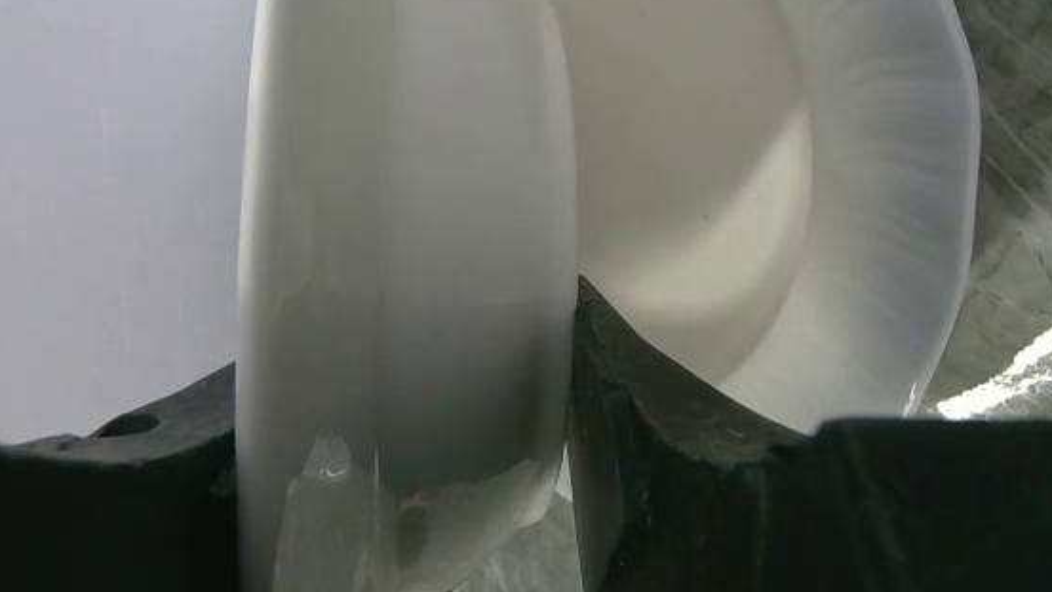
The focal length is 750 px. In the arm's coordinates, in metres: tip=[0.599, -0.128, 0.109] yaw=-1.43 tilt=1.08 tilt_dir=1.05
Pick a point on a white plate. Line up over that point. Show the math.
White plate: pixel (721, 185)
Spot straight below the gripper: (734, 218)
Error right in the picture ≈ -0.006 m
Error up in the picture ≈ 0.007 m
Picture right, in the arm's axes = (cos(yaw), sin(yaw)) = (cos(-1.43), sin(-1.43)) = (0.140, -0.990)
Picture up, in the arm's axes = (-sin(yaw), cos(yaw)) = (0.990, 0.140)
Move = error right · picture right + error up · picture up = -0.006 · (0.140, -0.990) + 0.007 · (0.990, 0.140) = (0.006, 0.007) m
Goal = tip + move = (0.599, -0.128) + (0.006, 0.007) = (0.605, -0.121) m
Length of the move = √(0.006² + 0.007²) = 0.009 m
Already lined up (within 0.02 m)? 0.009 < 0.02, so yes
